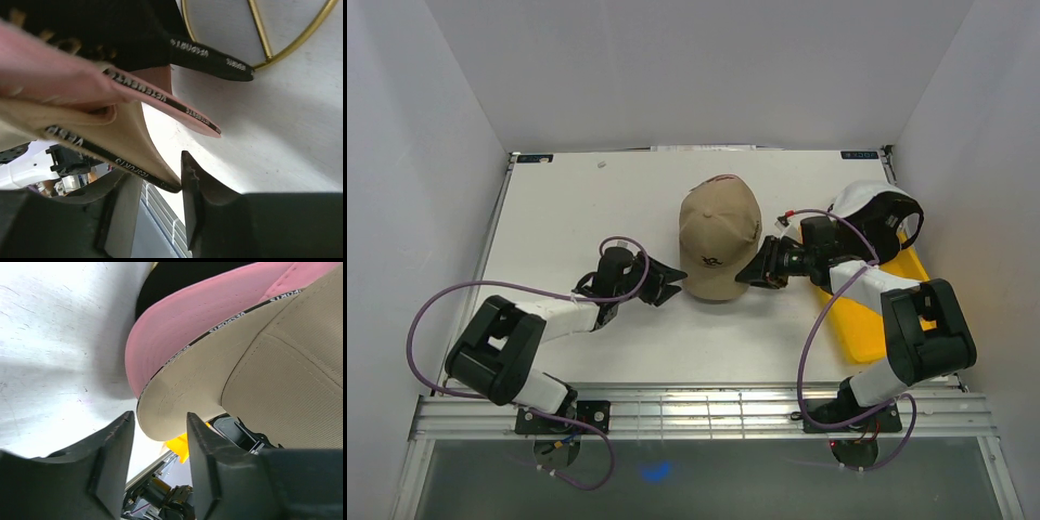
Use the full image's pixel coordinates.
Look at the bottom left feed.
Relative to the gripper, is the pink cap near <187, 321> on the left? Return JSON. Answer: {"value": false}
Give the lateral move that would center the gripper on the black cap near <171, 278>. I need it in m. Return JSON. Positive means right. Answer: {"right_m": 0.008}
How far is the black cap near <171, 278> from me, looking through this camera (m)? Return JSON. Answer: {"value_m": 0.167}
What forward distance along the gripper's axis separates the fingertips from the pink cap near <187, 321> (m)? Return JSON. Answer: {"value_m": 0.047}
